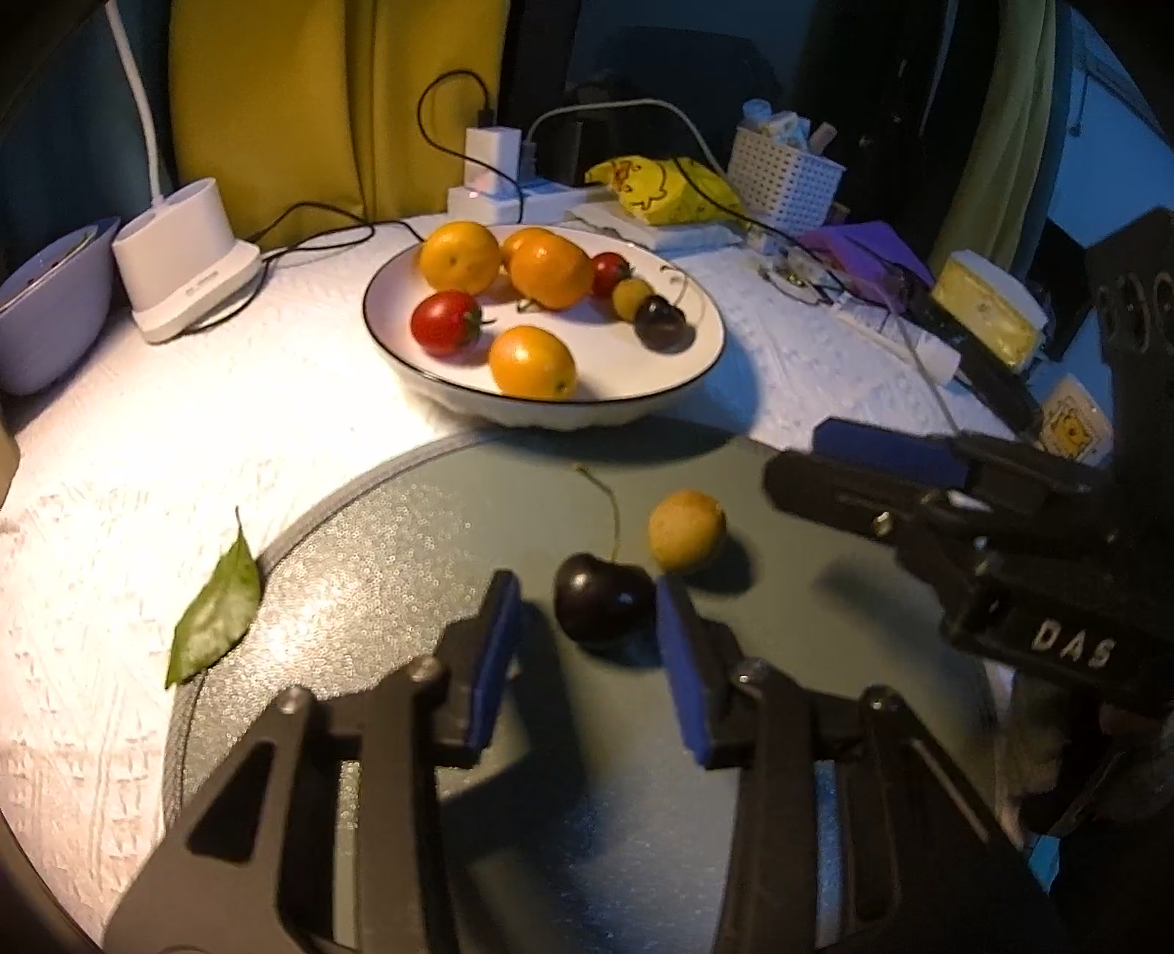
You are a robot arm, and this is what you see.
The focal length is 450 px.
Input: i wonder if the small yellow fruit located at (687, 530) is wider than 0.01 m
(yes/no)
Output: yes
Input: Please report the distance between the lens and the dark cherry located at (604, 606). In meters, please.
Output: about 0.113 m
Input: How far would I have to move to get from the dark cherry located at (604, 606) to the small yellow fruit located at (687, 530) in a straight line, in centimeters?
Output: about 3.6 cm
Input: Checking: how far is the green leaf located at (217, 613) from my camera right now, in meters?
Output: about 0.103 m
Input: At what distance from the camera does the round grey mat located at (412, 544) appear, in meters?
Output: about 0.137 m
